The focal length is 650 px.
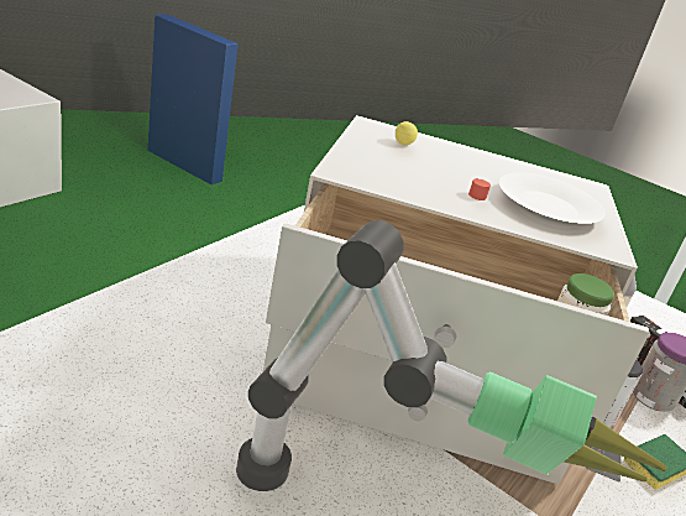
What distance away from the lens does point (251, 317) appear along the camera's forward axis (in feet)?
3.836

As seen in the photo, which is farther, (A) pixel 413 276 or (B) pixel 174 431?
(B) pixel 174 431

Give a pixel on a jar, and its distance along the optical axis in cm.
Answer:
(668,371), 111.1 cm

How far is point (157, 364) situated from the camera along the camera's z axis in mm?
1026

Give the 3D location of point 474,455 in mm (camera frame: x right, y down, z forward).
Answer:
(194, 292, 963)

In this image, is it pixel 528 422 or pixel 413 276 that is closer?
pixel 528 422

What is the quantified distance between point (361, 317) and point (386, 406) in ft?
0.589

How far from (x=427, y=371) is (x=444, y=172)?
473mm

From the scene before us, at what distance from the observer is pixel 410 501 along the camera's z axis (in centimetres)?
88.9

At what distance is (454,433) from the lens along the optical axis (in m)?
0.952

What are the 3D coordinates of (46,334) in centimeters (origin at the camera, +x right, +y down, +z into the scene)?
(-45.4, 11.7, 103.7)

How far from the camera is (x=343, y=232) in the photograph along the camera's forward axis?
1148mm

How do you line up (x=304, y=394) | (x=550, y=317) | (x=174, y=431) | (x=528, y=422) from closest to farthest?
(x=528, y=422) → (x=550, y=317) → (x=174, y=431) → (x=304, y=394)

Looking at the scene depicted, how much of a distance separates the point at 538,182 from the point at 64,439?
0.798 metres

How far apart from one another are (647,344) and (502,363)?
1.788ft

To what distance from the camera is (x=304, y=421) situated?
979 millimetres

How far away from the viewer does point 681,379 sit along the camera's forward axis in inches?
43.69

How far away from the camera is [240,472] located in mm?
858

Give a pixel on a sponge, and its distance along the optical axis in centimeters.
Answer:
(665, 454), 102.5 centimeters
